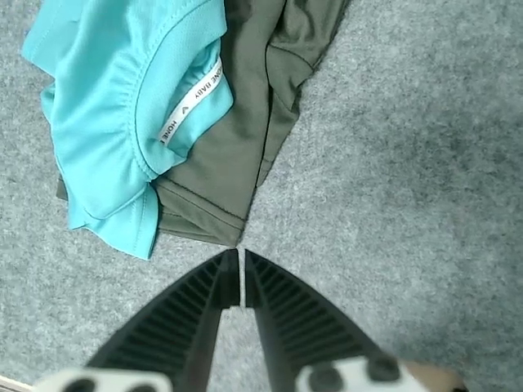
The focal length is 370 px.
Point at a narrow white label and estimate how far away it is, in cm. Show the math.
Pixel: (207, 83)
Opposite edges: (158, 140), (222, 66)
Span in pixels = sqrt((222 - 158)^2 + (140 - 66)^2) = 98 px
Real span ≈ 6.1 cm
Distance = focal length * real span / span in pixels = 370 * 6.1 / 98 = 23.0 cm
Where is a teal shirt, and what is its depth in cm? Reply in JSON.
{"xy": [126, 60], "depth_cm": 20.8}
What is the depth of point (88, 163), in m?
0.22
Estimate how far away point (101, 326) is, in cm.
27.6
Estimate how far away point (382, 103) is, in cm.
23.0
